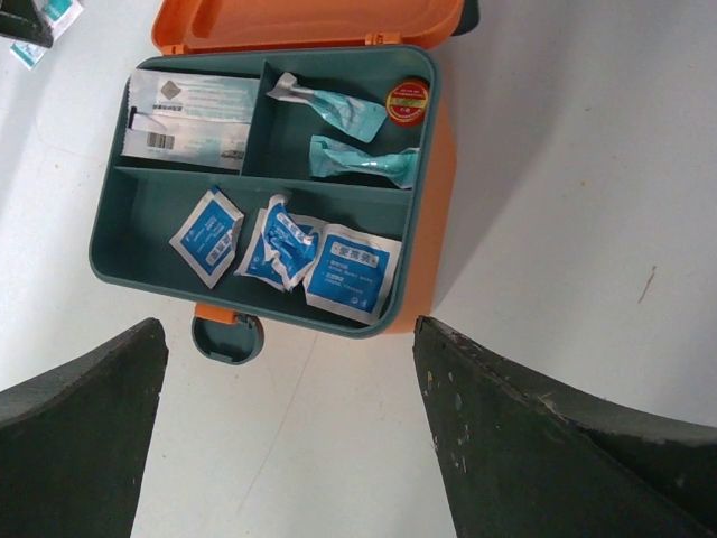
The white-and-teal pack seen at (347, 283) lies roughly 12.1 centimetres from the fingertips.
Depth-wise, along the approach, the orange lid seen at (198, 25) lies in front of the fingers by 28.8 centimetres.
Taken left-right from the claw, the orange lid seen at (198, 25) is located 6.9 centimetres left.
